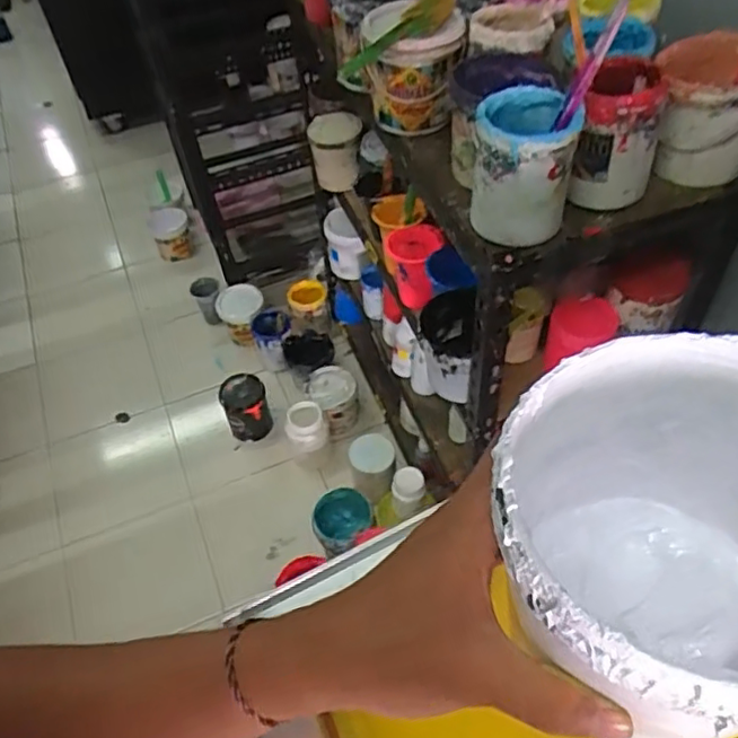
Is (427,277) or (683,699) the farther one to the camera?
(427,277)

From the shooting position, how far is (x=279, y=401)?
5.659 ft

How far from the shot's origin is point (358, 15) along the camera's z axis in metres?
0.852

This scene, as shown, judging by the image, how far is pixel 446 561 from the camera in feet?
0.893

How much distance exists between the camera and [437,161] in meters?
0.847

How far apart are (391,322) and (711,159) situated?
697 mm

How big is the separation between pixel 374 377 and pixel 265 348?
0.961 ft

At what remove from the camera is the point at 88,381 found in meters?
1.953

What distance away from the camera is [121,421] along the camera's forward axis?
1.762 meters

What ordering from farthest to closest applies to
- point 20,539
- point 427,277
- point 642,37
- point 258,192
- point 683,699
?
point 258,192, point 20,539, point 427,277, point 642,37, point 683,699

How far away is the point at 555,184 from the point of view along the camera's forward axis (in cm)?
67.3

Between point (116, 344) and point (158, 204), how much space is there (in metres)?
0.454

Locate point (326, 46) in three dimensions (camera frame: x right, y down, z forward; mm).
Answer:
(-66, -502, 1061)

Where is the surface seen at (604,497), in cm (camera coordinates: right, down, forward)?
(11.3, 6.1, 32.6)

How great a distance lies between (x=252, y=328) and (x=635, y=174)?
3.933ft

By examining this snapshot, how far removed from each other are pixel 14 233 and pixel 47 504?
105.8 centimetres

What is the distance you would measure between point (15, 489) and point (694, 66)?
5.292 feet

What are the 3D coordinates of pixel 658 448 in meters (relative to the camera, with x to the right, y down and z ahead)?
(0.127, 0.035, 0.298)

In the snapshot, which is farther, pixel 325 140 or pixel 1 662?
pixel 325 140

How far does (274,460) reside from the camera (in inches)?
63.17

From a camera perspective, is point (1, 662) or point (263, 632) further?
point (1, 662)

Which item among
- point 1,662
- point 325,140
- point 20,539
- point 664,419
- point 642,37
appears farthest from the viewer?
point 20,539

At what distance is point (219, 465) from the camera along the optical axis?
1.600m
